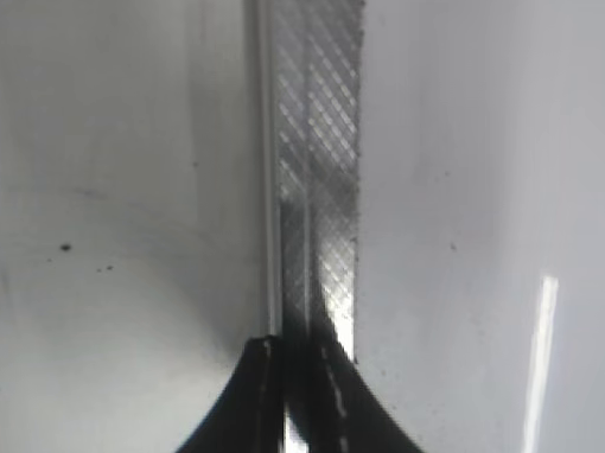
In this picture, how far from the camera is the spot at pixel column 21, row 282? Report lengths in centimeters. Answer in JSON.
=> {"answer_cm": 10.8}
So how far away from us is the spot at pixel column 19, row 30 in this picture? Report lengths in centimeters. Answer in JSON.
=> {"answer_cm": 9.6}
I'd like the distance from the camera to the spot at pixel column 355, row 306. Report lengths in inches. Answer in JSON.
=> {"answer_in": 4.7}
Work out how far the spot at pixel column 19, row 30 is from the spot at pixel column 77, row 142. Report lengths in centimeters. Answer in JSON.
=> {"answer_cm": 2.0}
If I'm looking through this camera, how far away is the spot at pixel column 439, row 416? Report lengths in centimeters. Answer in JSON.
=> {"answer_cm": 13.6}
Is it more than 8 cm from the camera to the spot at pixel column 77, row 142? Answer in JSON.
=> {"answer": true}
